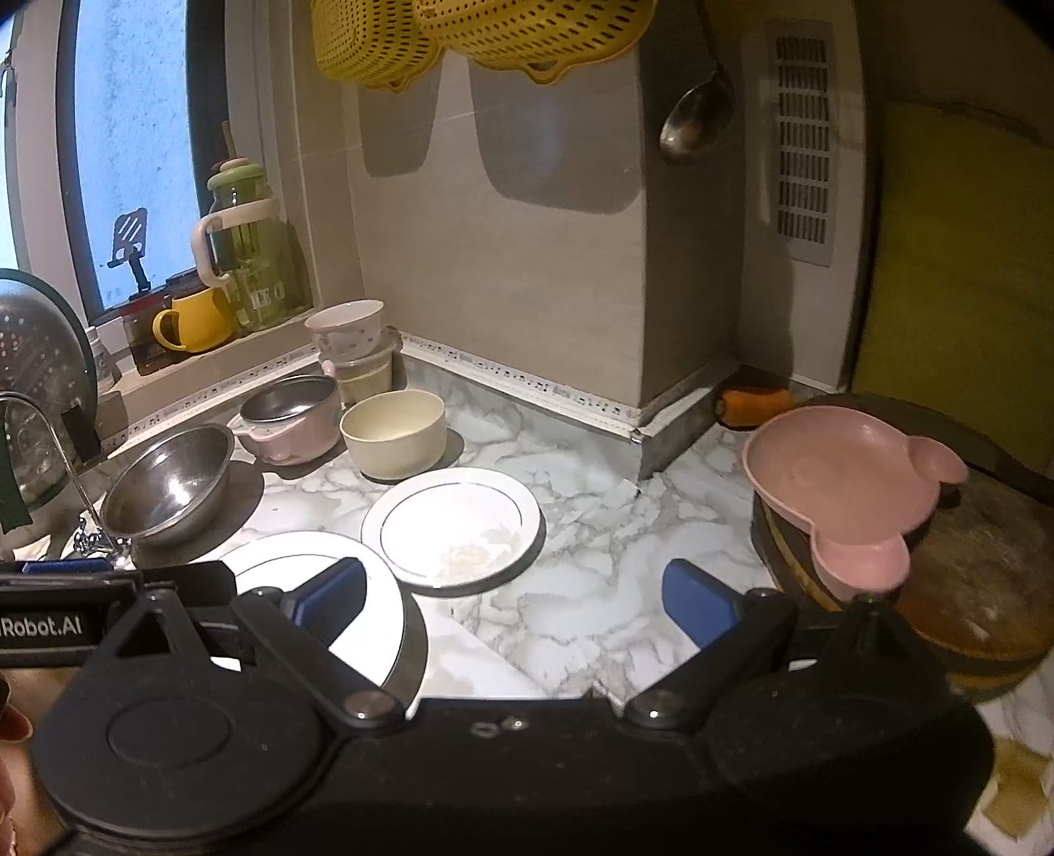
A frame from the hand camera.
### Please compute the straight-line distance between the plate at <459, 527> and the cream bowl at <389, 447>. I need it in inches. Reply in plain English.
The direct distance between the plate at <459, 527> and the cream bowl at <389, 447> works out to 4.3 inches.

### Measure the width of the cream bowl at <389, 447> from the image. I need it in inches. Reply in plain English.
The real-world width of the cream bowl at <389, 447> is close to 4.1 inches.

### What's the camera's distance to the plate at <459, 527> (inches)? Reply in plain English.
The distance from the camera to the plate at <459, 527> is 16.8 inches.

